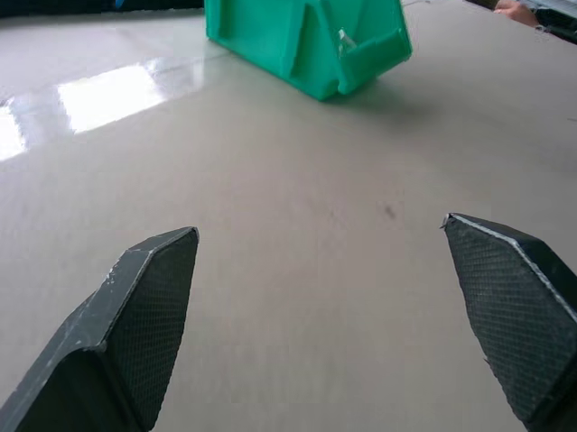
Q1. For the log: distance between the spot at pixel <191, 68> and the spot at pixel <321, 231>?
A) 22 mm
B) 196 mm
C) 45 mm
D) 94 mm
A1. B

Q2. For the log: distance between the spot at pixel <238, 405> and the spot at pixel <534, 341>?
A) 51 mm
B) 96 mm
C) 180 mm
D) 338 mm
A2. B

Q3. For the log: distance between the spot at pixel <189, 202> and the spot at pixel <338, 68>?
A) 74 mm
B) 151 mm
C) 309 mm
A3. B

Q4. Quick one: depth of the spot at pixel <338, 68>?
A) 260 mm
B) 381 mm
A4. A

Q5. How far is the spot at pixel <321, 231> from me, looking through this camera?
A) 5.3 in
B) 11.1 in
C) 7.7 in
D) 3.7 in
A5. C

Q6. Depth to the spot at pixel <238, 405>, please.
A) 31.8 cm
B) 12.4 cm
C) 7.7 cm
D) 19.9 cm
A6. B

